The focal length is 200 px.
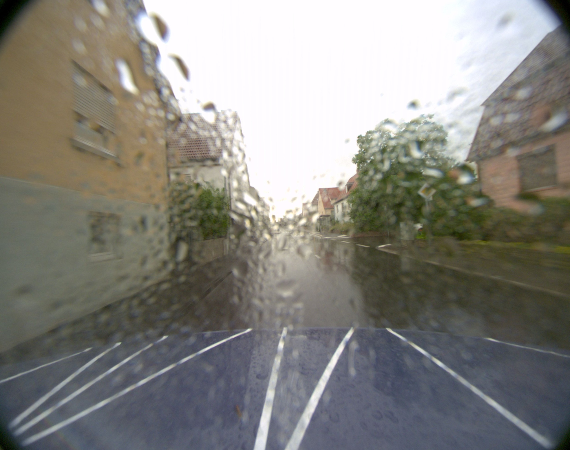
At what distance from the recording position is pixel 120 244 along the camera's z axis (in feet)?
13.5

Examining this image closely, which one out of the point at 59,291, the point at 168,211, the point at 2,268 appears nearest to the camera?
the point at 2,268

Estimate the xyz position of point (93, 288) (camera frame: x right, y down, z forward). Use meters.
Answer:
(-3.34, 1.06, 3.46)

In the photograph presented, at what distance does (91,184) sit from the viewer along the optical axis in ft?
11.8

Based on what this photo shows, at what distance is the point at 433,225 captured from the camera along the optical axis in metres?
8.58

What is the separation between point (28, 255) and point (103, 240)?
139cm

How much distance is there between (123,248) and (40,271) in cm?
146

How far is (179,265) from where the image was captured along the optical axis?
725 centimetres

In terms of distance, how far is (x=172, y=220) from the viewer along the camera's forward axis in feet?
23.1

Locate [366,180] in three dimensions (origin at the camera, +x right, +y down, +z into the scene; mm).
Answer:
(9892, -5734, 24569)

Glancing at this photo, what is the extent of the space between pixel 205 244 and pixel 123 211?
4.19 meters

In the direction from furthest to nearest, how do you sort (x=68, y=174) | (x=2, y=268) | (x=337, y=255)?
(x=337, y=255) > (x=68, y=174) > (x=2, y=268)

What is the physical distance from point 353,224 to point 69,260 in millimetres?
22038

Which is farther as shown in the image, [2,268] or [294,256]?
[294,256]

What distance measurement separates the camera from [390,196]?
18.3m

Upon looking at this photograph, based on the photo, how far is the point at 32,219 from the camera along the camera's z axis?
2683mm

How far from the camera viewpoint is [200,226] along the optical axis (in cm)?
780

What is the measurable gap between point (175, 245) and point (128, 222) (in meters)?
3.33

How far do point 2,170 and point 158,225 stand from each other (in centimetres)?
297

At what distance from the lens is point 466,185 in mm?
20229

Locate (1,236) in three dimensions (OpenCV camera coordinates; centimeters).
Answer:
(-337, 11, 238)

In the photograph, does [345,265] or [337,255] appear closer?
[345,265]
